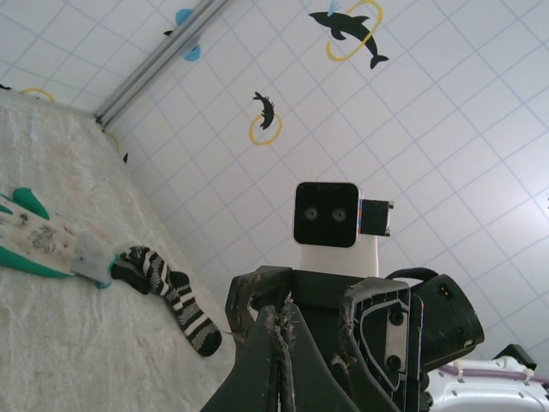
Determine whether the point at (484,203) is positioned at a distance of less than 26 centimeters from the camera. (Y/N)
N
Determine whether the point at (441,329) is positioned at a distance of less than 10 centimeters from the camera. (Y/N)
N
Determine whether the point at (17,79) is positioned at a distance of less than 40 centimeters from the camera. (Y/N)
N
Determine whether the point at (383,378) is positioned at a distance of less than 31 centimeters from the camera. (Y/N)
Y
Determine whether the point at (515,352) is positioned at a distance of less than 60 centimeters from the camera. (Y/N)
Y
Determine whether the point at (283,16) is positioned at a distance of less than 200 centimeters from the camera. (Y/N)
Y
